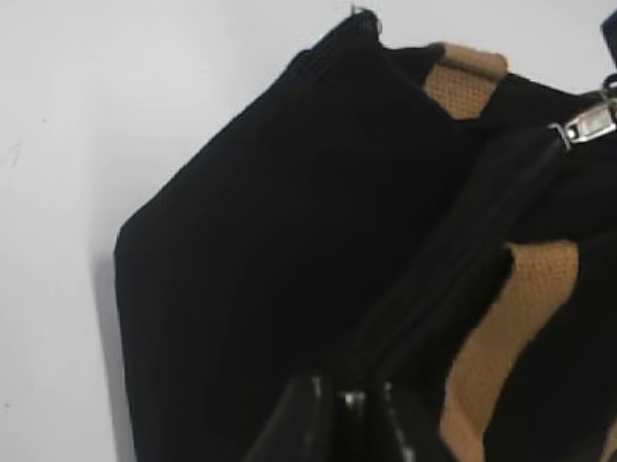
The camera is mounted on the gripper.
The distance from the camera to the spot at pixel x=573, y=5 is 62.1 centimeters.
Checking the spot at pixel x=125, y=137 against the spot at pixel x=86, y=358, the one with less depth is the spot at pixel x=86, y=358.
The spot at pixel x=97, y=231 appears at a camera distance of 35.4 centimeters.
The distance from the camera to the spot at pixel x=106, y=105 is 40.3 centimeters.
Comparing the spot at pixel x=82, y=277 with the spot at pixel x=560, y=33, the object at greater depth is the spot at pixel x=560, y=33.
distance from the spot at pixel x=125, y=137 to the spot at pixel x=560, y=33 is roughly 36.7 centimeters
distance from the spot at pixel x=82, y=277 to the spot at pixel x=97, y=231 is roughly 2.6 centimeters
